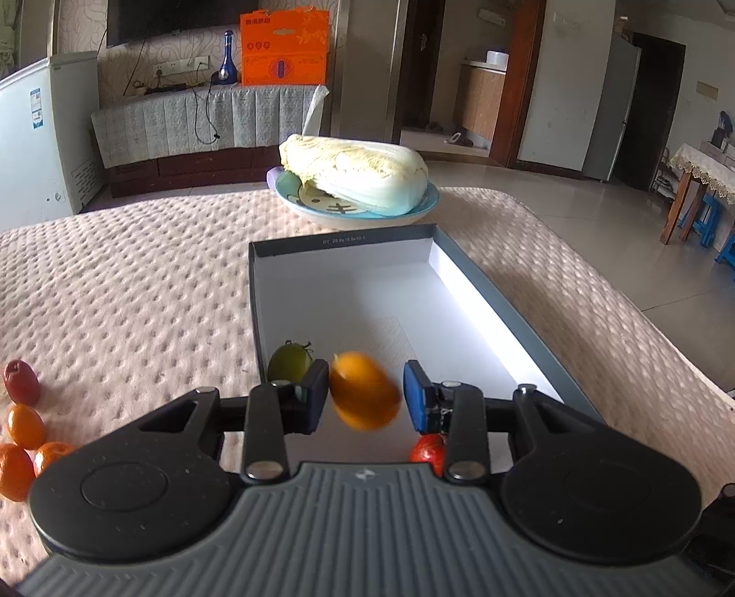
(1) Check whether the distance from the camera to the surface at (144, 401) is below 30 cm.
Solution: Yes
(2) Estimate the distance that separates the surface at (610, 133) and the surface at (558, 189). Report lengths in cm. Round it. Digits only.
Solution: 105
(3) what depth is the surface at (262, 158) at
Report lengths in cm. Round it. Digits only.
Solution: 156
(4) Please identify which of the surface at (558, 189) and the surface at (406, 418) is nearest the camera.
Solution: surface at (406, 418)
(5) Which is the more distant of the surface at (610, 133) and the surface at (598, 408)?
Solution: surface at (610, 133)
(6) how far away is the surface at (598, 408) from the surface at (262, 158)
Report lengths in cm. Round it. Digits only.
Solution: 169
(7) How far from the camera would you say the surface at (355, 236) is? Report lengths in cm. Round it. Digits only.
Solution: 30
